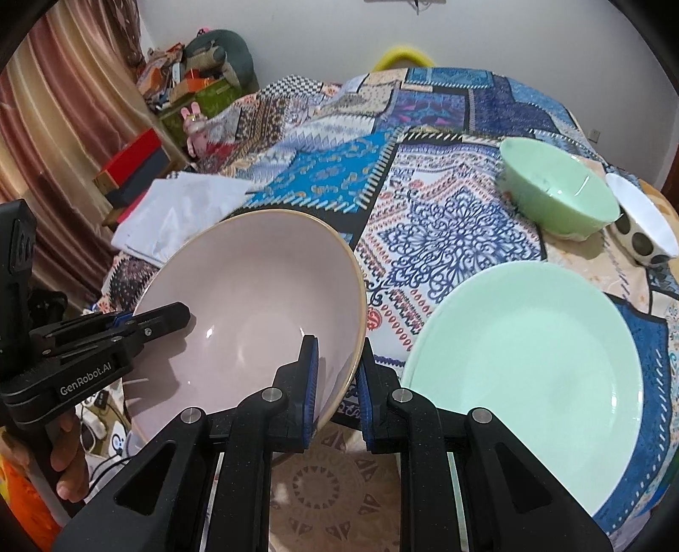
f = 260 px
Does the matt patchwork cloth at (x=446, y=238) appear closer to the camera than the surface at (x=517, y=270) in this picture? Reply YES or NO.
NO.
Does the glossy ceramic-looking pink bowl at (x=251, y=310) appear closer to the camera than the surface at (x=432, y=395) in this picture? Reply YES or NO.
NO.
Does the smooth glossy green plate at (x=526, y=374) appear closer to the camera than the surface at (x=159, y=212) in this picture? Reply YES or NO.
YES.
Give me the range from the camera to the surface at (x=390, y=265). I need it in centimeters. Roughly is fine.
Roughly 20 cm.
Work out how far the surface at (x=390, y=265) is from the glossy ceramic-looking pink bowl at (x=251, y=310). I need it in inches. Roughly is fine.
Roughly 4 in.
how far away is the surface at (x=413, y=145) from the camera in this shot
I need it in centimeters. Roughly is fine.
Roughly 29 cm.
